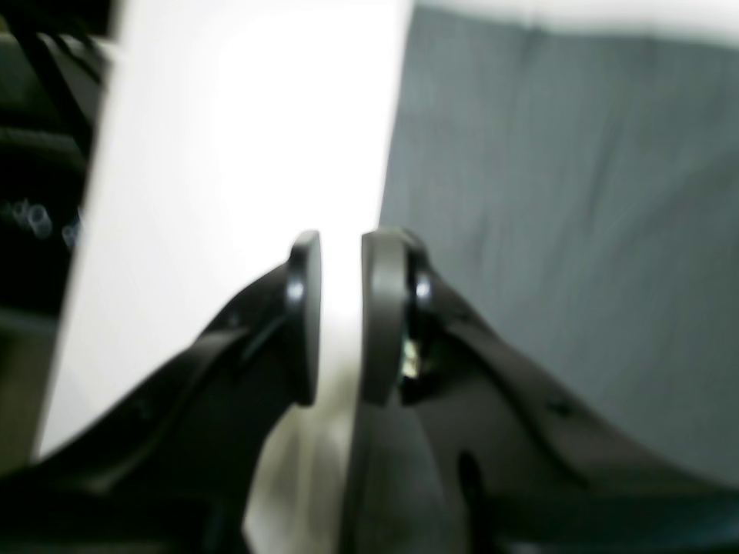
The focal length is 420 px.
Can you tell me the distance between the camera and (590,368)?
226mm

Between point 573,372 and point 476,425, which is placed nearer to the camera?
point 476,425

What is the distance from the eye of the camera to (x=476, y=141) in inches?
9.43

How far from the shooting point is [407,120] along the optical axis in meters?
0.244

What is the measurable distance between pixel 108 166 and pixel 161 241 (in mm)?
65

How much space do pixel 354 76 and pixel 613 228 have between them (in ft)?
0.560

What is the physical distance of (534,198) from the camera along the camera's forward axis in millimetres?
235

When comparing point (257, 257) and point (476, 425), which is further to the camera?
point (257, 257)

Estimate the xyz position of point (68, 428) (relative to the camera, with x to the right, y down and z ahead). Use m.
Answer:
(-0.190, 0.096, 0.254)

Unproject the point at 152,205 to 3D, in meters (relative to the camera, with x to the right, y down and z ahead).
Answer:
(-0.138, -0.046, 0.261)

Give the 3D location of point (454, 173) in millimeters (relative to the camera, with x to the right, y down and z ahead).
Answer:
(48, -58, 239)

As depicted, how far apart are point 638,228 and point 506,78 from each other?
0.361ft

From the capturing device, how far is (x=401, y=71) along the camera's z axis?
0.248 m

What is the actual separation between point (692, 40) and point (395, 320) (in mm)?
266

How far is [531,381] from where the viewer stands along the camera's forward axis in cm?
7.1

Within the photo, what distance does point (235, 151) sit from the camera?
0.842 feet

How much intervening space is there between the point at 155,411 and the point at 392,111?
0.223m

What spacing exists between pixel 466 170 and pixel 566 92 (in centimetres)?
7.2

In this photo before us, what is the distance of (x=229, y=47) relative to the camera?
0.870 ft

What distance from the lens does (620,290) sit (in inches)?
8.99
